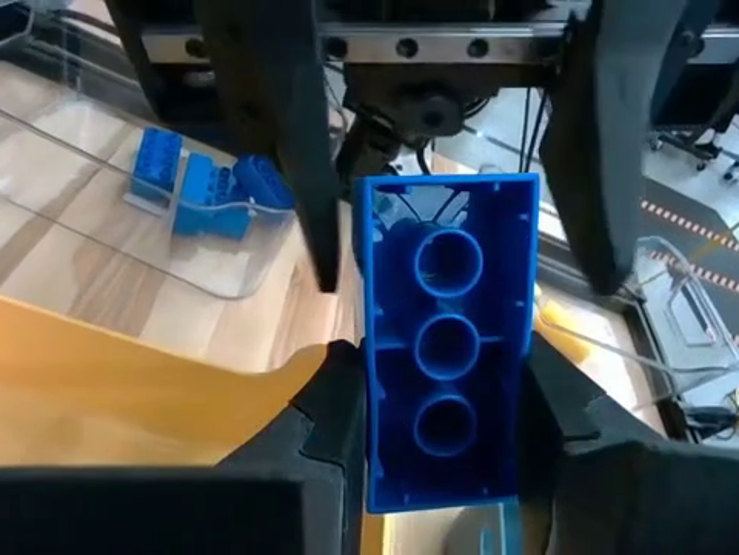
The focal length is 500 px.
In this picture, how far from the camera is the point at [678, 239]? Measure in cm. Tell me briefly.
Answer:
310.8 centimetres or so.
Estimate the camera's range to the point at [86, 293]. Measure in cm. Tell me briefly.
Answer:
Somewhere near 33.6 centimetres.
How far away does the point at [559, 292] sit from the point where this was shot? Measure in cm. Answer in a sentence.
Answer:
It's about 58.3 centimetres away.
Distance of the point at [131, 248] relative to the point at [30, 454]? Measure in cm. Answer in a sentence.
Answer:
I get 16.4 centimetres.
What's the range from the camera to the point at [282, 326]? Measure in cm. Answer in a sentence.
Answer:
Its depth is about 38.9 centimetres.
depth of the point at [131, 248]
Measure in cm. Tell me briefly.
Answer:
Maybe 37.5 centimetres.
